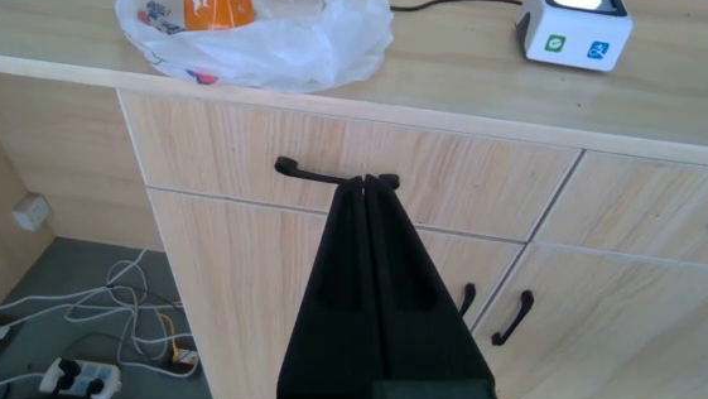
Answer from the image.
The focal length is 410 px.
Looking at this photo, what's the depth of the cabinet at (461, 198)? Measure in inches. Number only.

17.9

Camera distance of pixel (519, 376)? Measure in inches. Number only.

27.9

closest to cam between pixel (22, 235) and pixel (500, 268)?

pixel (500, 268)

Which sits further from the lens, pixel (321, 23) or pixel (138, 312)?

pixel (138, 312)

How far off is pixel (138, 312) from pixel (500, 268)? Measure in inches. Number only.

43.4

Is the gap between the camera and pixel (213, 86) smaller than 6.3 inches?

No

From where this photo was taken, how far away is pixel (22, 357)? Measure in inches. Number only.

44.0

